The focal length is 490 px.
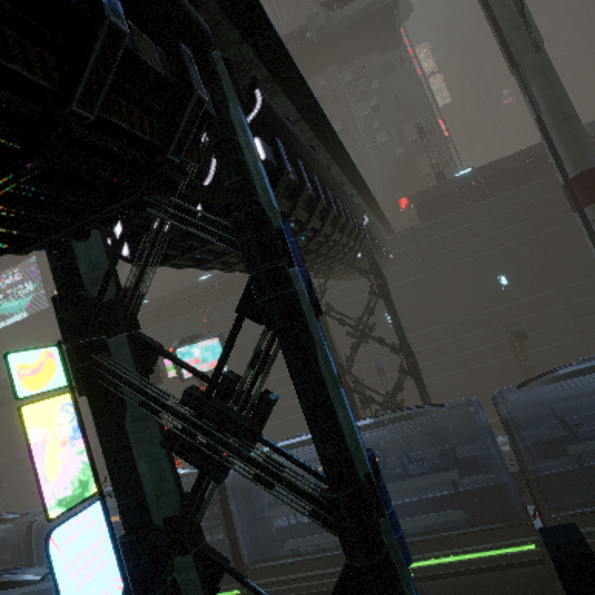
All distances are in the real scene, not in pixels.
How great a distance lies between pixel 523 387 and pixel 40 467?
42.3ft

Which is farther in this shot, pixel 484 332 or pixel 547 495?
pixel 484 332

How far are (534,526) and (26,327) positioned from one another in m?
51.0

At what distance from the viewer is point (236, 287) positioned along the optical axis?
34369 millimetres

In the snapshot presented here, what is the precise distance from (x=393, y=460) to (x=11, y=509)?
37508 millimetres

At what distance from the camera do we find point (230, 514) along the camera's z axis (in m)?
16.1

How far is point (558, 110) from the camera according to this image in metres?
17.2

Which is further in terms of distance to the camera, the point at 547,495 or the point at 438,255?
the point at 438,255

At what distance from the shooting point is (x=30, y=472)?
38536 mm

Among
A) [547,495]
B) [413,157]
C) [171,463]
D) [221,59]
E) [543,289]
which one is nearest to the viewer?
[221,59]

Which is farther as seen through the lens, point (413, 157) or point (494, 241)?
point (413, 157)

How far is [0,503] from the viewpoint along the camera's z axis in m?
39.4

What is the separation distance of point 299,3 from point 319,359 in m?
47.0

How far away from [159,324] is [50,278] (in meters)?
24.1

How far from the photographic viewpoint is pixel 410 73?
137 ft

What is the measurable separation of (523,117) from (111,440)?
92.5 meters

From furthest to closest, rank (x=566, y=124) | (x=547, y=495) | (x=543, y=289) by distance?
1. (x=543, y=289)
2. (x=566, y=124)
3. (x=547, y=495)

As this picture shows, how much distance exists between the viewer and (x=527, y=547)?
44.0 ft

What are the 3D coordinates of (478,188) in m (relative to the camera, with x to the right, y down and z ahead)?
(10.56, -6.59, 30.90)

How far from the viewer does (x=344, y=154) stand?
12529 millimetres

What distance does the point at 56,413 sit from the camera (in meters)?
5.22

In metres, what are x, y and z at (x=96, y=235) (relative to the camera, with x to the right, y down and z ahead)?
(-2.89, -0.90, 6.69)

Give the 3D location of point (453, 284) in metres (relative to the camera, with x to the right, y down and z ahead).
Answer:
(9.05, -0.88, 30.87)
